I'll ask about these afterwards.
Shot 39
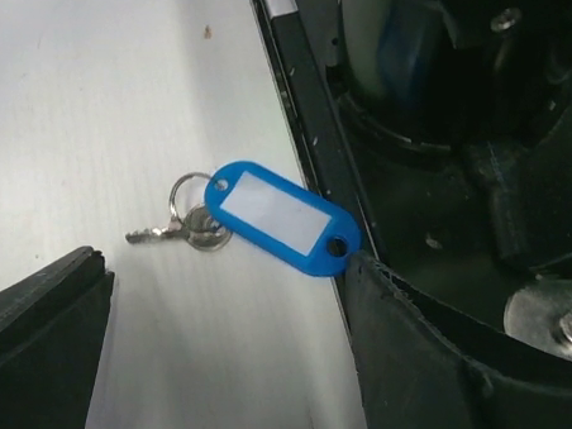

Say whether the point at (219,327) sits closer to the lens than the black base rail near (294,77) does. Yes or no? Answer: Yes
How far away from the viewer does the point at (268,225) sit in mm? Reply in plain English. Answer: The scene depth at the point at (268,225) is 157 mm.
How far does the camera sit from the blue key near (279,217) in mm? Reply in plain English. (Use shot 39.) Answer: Looking through the camera, the blue key near (279,217) is about 158 mm away.
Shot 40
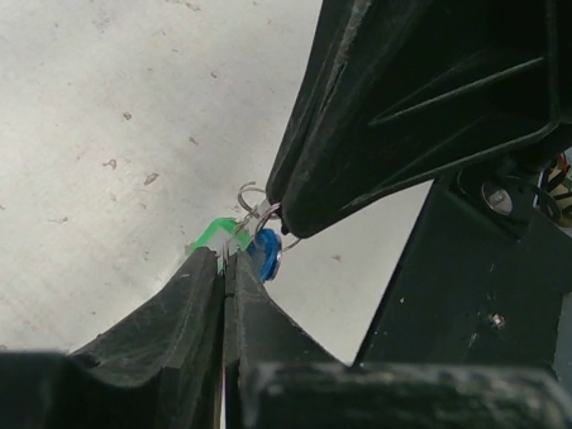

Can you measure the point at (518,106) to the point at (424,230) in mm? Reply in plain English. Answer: Going straight from the point at (518,106) to the point at (424,230) covers 248 mm.
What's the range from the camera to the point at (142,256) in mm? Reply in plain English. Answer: The scene depth at the point at (142,256) is 288 mm.
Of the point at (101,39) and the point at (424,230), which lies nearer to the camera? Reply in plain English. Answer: For the point at (101,39) versus the point at (424,230), closer to the camera is the point at (101,39).
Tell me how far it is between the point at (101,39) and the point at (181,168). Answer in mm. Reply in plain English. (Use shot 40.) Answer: The distance separating the point at (101,39) and the point at (181,168) is roughly 104 mm.
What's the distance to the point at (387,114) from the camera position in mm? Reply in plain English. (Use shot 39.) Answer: The camera sees the point at (387,114) at a depth of 145 mm.
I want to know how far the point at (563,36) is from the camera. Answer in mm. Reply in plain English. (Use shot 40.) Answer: The point at (563,36) lies at roughly 140 mm from the camera.
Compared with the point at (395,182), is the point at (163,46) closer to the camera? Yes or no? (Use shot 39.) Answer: No
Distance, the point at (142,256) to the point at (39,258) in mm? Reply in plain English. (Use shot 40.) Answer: A string stretched from the point at (142,256) to the point at (39,258) would measure 52 mm.
